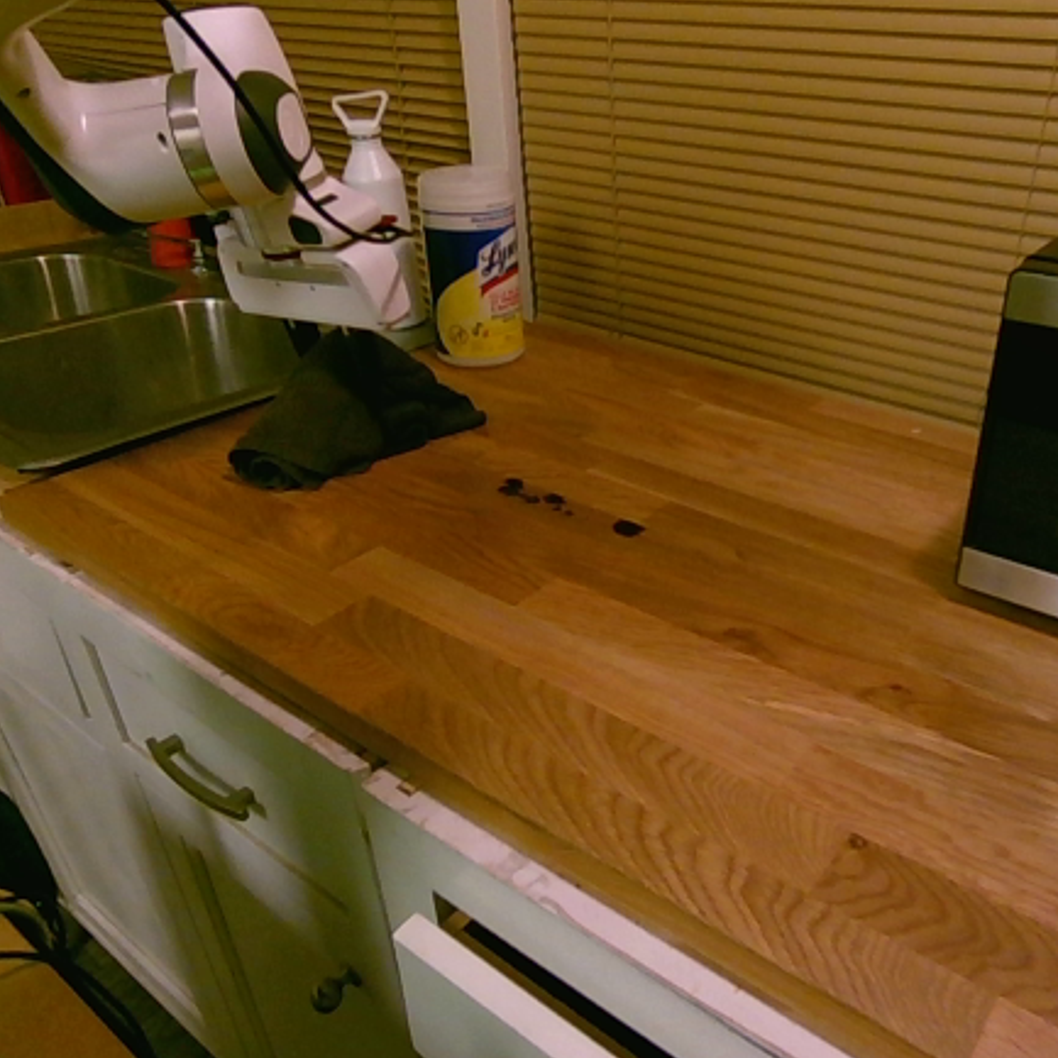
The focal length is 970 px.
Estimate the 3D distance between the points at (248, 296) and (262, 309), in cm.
1.8
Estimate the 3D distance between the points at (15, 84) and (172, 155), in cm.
9.9
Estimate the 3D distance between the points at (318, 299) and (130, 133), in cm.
20.6
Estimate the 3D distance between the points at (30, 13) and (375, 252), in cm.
30.6
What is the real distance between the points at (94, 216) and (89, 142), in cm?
5.3
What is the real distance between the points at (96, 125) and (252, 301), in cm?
24.4
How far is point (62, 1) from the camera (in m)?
0.514
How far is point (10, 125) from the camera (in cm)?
61.9
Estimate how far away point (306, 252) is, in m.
0.806
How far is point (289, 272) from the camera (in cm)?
85.4
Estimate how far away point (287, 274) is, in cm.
85.8
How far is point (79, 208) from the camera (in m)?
0.689
